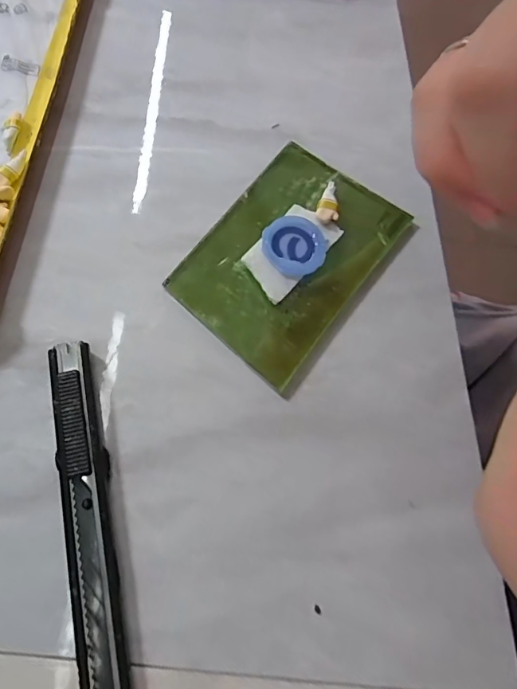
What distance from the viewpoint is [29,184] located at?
0.612 feet

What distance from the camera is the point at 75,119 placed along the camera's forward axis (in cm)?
20.1

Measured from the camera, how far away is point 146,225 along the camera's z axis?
0.639 feet

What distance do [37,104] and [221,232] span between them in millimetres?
117

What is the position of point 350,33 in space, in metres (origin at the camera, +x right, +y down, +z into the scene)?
(0.056, -0.187, 0.252)

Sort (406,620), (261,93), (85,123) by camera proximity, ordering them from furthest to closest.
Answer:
(261,93), (85,123), (406,620)

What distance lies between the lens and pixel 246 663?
0.538 ft

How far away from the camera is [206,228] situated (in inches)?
7.86

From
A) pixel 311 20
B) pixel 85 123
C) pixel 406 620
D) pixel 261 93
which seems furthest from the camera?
pixel 311 20

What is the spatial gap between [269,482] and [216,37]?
23.5cm

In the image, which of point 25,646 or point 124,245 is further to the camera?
point 124,245

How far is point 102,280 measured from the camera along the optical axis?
0.607 ft

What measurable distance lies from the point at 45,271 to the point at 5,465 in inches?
3.02

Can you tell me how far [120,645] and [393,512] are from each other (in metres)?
0.10

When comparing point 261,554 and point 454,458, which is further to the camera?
point 454,458

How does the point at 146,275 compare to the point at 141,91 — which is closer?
the point at 146,275

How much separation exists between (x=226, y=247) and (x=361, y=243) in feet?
0.20

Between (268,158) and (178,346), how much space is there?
0.11 metres

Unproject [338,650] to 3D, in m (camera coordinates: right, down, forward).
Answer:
(0.023, 0.093, 0.170)

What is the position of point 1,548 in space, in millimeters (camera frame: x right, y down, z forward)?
(-86, 66, 154)

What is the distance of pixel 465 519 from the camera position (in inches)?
7.54

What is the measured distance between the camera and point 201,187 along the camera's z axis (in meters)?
0.20

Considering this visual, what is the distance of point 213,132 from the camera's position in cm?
21.6
